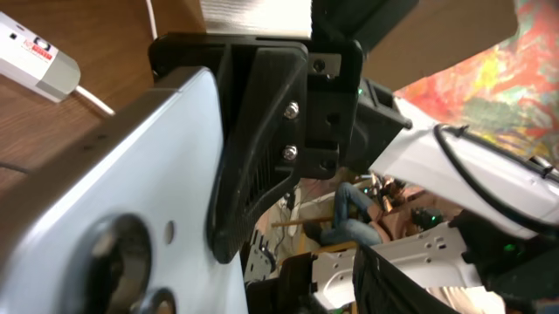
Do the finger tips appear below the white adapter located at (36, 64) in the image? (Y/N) Y
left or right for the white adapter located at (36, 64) Left
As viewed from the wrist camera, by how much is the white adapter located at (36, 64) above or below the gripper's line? Up: 28 mm
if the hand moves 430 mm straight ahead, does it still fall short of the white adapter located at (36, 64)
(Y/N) N
